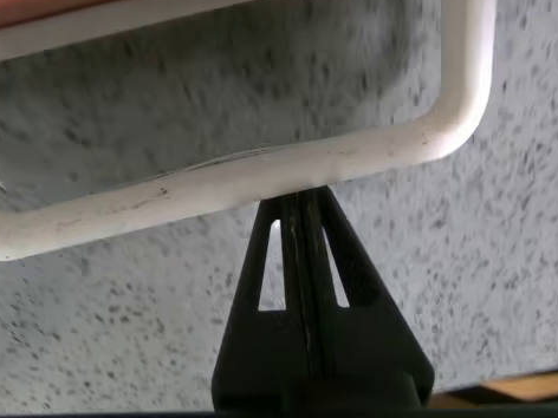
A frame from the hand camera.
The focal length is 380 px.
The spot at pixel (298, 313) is 7 centimetres above the floor.
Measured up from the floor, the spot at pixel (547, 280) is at 0 centimetres.
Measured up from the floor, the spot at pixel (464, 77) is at 3 centimetres.
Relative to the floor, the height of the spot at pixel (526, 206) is 0 centimetres.
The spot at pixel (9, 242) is 3 centimetres above the floor.
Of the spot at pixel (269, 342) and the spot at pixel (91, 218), the spot at pixel (91, 218) is lower.
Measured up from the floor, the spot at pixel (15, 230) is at 3 centimetres.
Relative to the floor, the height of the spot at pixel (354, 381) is 9 centimetres.
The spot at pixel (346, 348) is 8 centimetres above the floor.
